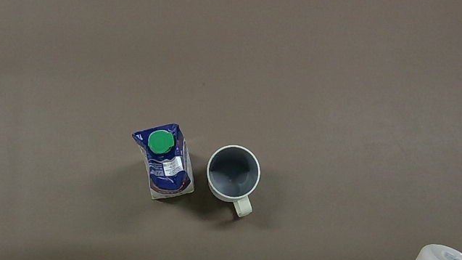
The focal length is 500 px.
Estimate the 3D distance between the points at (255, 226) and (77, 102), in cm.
38.1
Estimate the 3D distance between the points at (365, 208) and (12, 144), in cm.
62.1
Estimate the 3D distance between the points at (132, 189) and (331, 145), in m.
0.353
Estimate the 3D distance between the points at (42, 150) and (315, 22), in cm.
53.5
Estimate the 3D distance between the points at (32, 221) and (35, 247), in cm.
4.4
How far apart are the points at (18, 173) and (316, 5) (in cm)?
60.6
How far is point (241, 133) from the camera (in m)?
0.871
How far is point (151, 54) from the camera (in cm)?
88.4
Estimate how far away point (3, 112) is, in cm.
87.4
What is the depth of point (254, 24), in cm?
88.7
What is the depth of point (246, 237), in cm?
84.5
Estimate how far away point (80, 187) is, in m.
0.855
